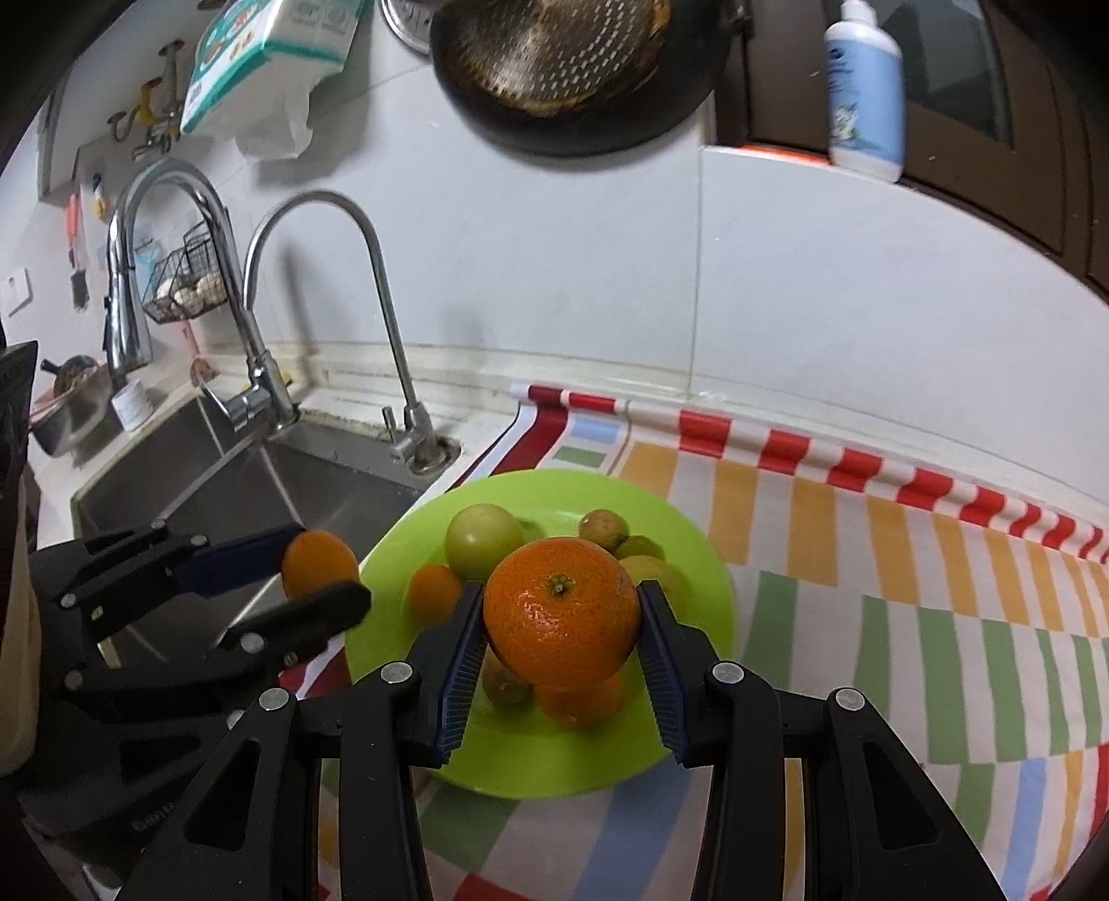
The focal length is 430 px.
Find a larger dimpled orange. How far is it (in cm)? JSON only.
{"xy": [561, 613], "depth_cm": 9.4}
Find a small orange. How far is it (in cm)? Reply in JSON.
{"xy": [434, 594], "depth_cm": 21.5}
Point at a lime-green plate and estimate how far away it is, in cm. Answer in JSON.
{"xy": [603, 755], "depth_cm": 15.8}
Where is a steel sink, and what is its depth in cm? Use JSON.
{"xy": [207, 485], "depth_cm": 39.9}
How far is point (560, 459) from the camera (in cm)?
35.1
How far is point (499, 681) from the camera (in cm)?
17.8
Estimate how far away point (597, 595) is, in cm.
9.8
